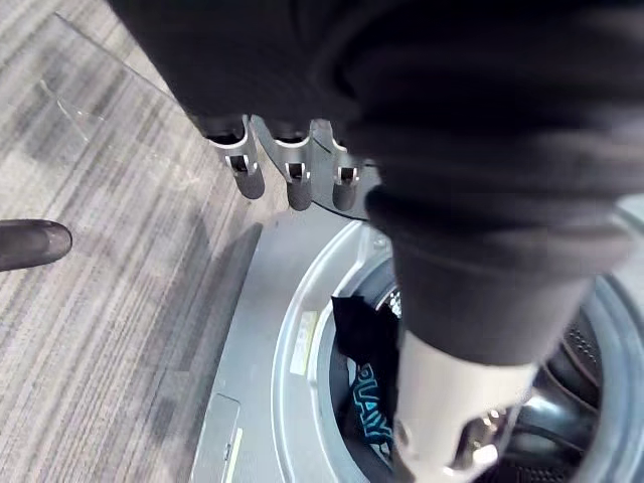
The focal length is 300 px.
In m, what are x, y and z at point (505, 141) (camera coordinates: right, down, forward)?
(0.024, -0.015, 0.041)

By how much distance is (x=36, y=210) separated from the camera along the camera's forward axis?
1.433ft

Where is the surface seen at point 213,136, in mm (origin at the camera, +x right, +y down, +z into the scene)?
(-46, -46, 121)

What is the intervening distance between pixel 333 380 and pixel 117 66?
0.640 metres

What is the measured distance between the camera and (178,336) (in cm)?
55.3

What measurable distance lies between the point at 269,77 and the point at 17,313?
0.546 meters

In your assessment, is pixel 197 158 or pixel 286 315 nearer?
pixel 286 315

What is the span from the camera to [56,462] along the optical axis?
41.7 centimetres

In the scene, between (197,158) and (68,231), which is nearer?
(68,231)

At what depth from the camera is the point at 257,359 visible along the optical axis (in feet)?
1.634

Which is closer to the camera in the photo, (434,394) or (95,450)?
(434,394)

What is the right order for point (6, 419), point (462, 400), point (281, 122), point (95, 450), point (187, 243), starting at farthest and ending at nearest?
1. point (187, 243)
2. point (95, 450)
3. point (6, 419)
4. point (281, 122)
5. point (462, 400)

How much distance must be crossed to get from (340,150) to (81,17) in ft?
2.218

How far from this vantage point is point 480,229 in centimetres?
4.7

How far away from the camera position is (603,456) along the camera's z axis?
0.679 ft

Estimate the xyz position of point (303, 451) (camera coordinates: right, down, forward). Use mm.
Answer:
(-32, 248, 377)

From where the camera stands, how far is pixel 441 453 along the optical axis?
70mm

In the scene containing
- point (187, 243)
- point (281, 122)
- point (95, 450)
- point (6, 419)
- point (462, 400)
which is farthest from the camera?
point (187, 243)

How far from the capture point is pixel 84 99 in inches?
19.46

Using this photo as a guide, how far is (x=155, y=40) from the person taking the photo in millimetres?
65

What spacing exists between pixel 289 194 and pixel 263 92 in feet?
0.379

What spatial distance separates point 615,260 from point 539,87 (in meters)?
0.031

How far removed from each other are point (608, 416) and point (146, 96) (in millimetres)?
761
